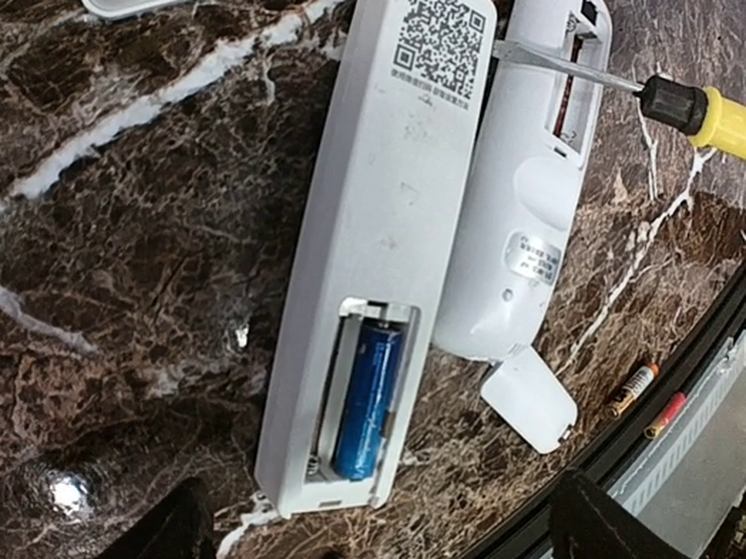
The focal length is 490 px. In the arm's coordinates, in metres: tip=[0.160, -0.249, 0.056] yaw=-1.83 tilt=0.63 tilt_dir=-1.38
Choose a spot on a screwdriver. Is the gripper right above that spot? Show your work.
Screwdriver: pixel (664, 97)
Spot straight below the gripper: (322, 446)
Gap right in the picture ≈ 0.092 m
Gap up in the picture ≈ 0.090 m
Picture right, in the arm's axes = (cos(yaw), sin(yaw)) = (cos(-1.83), sin(-1.83)) = (-0.256, -0.967)
Picture up, in the arm's axes = (-sin(yaw), cos(yaw)) = (0.967, -0.256)
Move = gap right × picture right + gap up × picture up = 0.092 × (-0.256, -0.967) + 0.090 × (0.967, -0.256) = (0.063, -0.112) m
Target = tip + move = (0.160, -0.249) + (0.063, -0.112) = (0.223, -0.361) m
Length of the move = √(0.063² + (-0.112)²) = 0.129 m
Lined up (within 0.02 m)? 0.129 ≥ 0.02, so no
